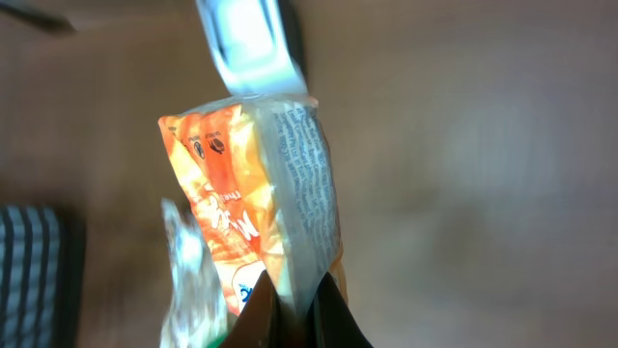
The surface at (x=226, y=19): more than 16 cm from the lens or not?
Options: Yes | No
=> Yes
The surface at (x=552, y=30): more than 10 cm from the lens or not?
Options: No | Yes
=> Yes
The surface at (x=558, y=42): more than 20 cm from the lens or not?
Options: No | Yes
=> Yes
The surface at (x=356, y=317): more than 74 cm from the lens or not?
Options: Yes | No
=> No
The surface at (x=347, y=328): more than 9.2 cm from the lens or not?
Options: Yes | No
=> No
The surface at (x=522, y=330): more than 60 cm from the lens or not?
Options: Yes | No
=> No
